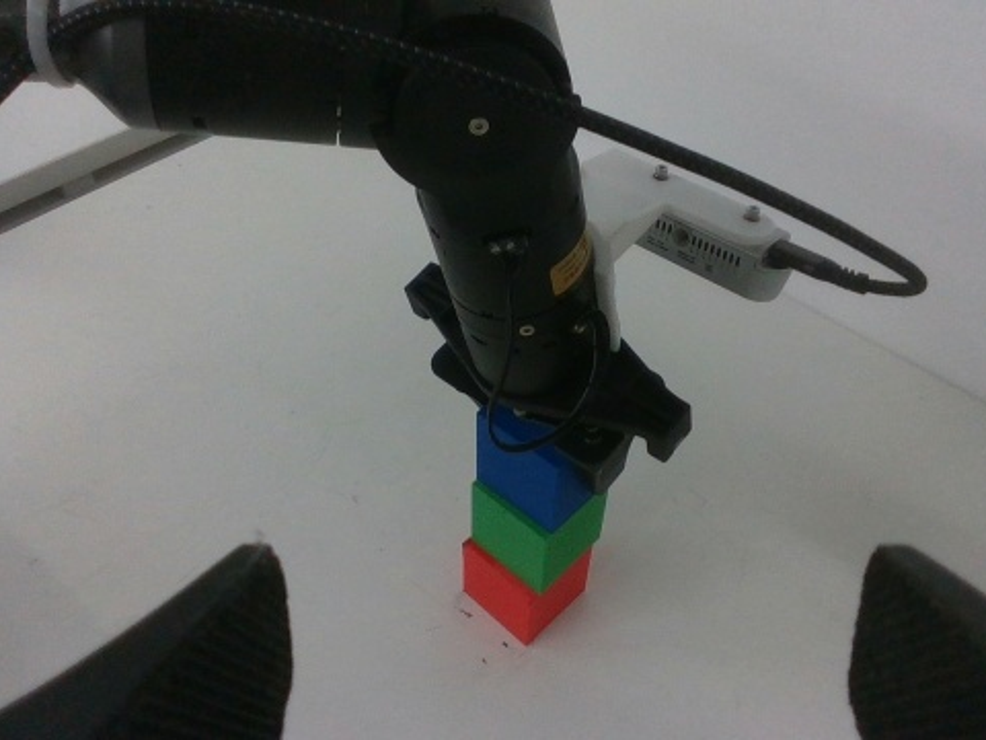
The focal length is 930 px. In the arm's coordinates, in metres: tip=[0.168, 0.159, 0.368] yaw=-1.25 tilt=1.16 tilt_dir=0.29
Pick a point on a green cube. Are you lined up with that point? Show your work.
Green cube: at (537, 553)
Going straight down, the gripper lands: below the image
Error right in the image ≈ 0.019 m
Error up in the image ≈ 0.200 m
Image right, in the arm's axes = (cos(yaw), sin(yaw)) = (cos(-1.25), sin(-1.25)) = (0.315, -0.949)
Image up, in the arm's axes = (-sin(yaw), cos(yaw)) = (0.949, 0.315)
Move = error right × image right + error up × image up = 0.019 × (0.315, -0.949) + 0.200 × (0.949, 0.315) = (0.196, 0.045) m
Goal = tip + move = (0.168, 0.159) + (0.196, 0.045) = (0.364, 0.204) m
Distance to move = √(0.196² + 0.045²) = 0.201 m
Lined up (within 0.02 m)? 0.201 ≥ 0.02, so no
